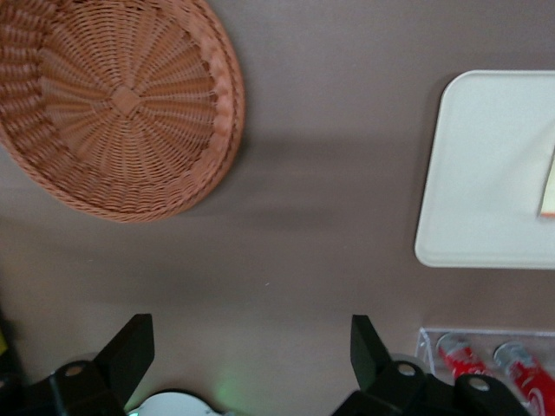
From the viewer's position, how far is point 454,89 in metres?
0.403

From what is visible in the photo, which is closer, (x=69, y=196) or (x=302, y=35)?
(x=302, y=35)

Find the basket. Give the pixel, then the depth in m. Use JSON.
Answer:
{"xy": [121, 104], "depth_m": 0.414}

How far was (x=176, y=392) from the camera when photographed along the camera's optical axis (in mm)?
607

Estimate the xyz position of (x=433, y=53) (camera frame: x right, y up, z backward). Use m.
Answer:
(0.180, 0.187, -0.392)

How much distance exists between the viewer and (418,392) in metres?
0.094

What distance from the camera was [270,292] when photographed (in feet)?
1.746

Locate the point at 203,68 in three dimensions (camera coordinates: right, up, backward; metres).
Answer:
(-0.090, 0.170, -0.395)

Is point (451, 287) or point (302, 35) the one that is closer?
point (302, 35)

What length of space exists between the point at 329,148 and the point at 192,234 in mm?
233

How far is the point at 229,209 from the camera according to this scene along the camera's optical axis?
18.82 inches

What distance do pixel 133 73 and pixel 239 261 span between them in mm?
289

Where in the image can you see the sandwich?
[549,186]

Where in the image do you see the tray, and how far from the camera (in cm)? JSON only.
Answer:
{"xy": [486, 173], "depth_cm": 44.4}

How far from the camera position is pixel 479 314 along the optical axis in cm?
53.8

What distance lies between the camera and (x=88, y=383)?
0.099 m

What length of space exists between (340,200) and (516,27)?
0.921 feet

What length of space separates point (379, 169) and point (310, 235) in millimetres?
133

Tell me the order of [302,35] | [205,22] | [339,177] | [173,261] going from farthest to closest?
[173,261] → [339,177] → [302,35] → [205,22]

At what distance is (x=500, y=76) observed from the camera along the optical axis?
0.397 meters
